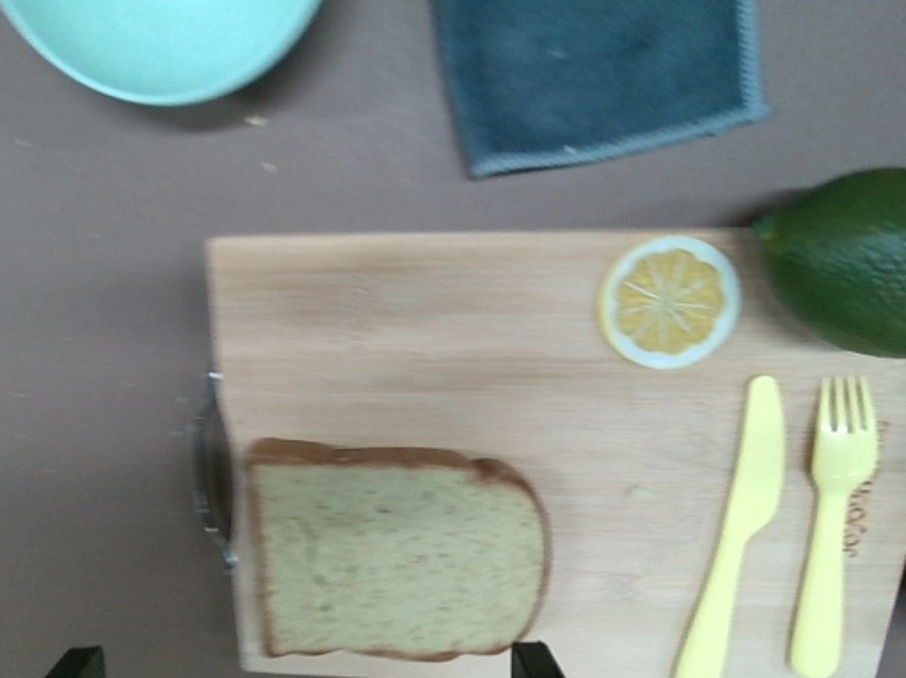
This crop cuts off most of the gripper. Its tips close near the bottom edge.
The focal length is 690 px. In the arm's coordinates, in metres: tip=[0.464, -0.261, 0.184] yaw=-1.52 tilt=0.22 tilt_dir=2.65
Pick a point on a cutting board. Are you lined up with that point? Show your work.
Cutting board: pixel (388, 315)
Spot straight below the gripper: (372, 415)
Error right in the picture ≈ 0.008 m
Error up in the picture ≈ 0.050 m
Picture right, in the arm's axes = (cos(yaw), sin(yaw)) = (cos(-1.52), sin(-1.52)) = (0.051, -0.999)
Picture up, in the arm's axes = (-sin(yaw), cos(yaw)) = (0.999, 0.051)
Move = error right * picture right + error up * picture up = 0.008 * (0.051, -0.999) + 0.050 * (0.999, 0.051) = (0.050, -0.005) m
New position = tip + move = (0.464, -0.261) + (0.050, -0.005) = (0.514, -0.266) m
Length of the move = sqrt(0.050^2 + (-0.005)^2) = 0.050 m
Lined up (within 0.02 m)? 0.050 >= 0.02, so no
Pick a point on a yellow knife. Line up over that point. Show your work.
Yellow knife: pixel (725, 540)
Spot straight below the gripper: (372, 415)
Error right in the picture ≈ 0.172 m
Error up in the picture ≈ -0.059 m
Picture right, in the arm's axes = (cos(yaw), sin(yaw)) = (cos(-1.52), sin(-1.52)) = (0.051, -0.999)
Picture up, in the arm's axes = (-sin(yaw), cos(yaw)) = (0.999, 0.051)
Move = error right * picture right + error up * picture up = 0.172 * (0.051, -0.999) + (-0.059) * (0.999, 0.051) = (-0.050, -0.175) m
New position = tip + move = (0.464, -0.261) + (-0.050, -0.175) = (0.414, -0.436) m
Length of the move = sqrt((-0.050)^2 + (-0.175)^2) = 0.182 m
Lined up to begin with (within 0.02 m)? 0.182 >= 0.02, so no
